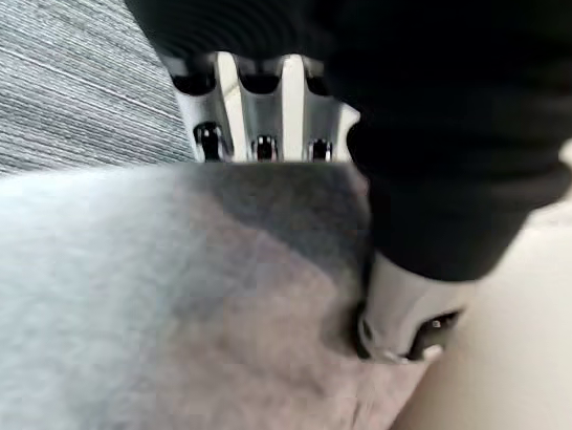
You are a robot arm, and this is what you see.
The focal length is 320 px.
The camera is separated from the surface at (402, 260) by 7.4 cm.
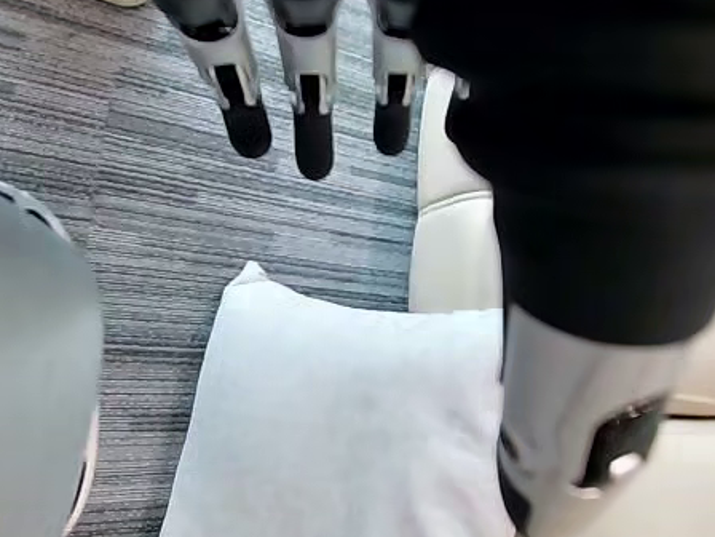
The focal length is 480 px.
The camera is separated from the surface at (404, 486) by 33.4 cm.
